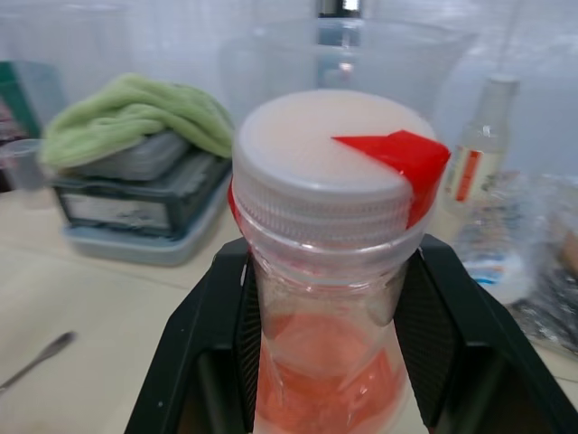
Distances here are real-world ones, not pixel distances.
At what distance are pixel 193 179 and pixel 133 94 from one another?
12.2 centimetres

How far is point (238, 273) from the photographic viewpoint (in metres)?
0.069

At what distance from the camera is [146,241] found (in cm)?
40.8

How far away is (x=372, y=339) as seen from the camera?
8.4cm

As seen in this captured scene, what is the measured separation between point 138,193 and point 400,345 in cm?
36.8

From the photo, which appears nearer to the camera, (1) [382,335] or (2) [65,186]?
(1) [382,335]

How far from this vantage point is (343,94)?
85 millimetres

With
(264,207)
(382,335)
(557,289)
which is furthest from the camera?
(557,289)

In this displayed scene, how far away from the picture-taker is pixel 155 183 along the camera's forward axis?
0.414 meters

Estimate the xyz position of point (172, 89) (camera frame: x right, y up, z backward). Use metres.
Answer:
(-0.146, 0.156, -0.448)

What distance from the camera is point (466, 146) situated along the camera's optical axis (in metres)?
0.466

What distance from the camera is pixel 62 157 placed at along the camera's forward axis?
1.219 ft

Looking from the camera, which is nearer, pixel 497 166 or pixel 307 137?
pixel 307 137

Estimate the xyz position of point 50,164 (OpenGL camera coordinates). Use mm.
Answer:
(-258, 53, -380)

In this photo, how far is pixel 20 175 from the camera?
0.506 metres

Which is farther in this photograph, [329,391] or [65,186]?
[65,186]

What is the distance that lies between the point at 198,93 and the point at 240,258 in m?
0.491

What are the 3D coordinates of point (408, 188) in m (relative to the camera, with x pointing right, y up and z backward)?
(0.019, 0.004, -0.057)

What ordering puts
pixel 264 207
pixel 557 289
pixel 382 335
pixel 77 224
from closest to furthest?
pixel 264 207 → pixel 382 335 → pixel 557 289 → pixel 77 224

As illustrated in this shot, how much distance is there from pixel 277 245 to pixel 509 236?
347mm

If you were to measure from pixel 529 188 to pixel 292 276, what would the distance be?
1.433 feet

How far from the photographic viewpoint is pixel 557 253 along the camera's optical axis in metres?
0.352

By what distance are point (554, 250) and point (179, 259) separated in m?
0.404
